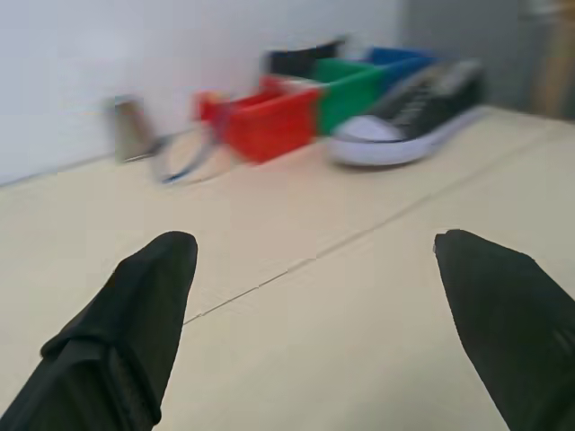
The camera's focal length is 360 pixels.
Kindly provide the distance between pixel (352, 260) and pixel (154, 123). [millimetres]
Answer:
About 424mm.
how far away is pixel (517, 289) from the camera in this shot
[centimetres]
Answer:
The depth is 6.8cm.
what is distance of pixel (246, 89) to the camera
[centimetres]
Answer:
About 62.2cm from the camera.
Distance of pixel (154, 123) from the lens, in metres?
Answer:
Estimated at 0.568m.
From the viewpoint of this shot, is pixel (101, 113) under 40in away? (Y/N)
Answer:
Y
